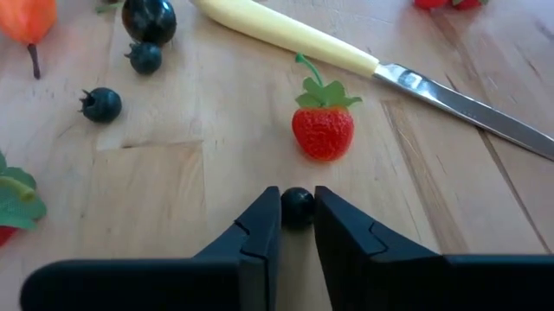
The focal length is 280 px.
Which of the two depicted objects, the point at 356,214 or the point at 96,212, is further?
the point at 96,212

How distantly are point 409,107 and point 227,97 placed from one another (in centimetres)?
8.9

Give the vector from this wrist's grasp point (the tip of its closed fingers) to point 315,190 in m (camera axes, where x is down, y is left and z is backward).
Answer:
(-0.005, -0.005, 0.006)

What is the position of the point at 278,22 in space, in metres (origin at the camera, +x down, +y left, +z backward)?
(-0.068, -0.002, -0.144)

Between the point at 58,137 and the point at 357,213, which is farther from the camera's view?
the point at 58,137

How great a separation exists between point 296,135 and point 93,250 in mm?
85

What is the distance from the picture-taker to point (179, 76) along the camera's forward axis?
13.6 cm

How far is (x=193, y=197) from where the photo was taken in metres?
0.109

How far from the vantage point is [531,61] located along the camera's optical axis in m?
0.162

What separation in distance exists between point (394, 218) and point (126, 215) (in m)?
0.103

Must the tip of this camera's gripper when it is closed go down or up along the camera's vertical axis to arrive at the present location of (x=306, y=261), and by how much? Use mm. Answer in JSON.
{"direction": "down", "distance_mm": 20}

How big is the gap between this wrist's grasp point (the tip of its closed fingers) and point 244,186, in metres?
0.023

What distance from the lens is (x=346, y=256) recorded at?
0.238ft

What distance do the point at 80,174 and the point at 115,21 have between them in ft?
0.295

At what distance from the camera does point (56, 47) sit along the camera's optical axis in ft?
0.453

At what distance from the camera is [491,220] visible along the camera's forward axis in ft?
0.374

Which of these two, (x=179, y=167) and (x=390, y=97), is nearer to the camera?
(x=179, y=167)

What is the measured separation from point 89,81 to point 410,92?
0.505 feet

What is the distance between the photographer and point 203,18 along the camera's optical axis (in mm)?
156

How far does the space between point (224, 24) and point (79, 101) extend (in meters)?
0.080

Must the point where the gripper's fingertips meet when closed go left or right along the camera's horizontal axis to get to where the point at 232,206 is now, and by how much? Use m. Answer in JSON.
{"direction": "left", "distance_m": 0.027}

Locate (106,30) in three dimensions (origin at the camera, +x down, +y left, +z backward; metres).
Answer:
(-0.065, 0.088, -0.146)

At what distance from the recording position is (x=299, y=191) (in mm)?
105

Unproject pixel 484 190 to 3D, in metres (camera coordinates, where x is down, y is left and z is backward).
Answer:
(0.016, -0.091, -0.120)

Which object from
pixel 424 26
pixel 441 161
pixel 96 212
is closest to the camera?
pixel 96 212

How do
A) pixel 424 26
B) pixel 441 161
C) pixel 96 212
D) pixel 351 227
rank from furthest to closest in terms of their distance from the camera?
pixel 424 26
pixel 441 161
pixel 96 212
pixel 351 227

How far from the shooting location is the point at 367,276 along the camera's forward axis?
6.2 cm
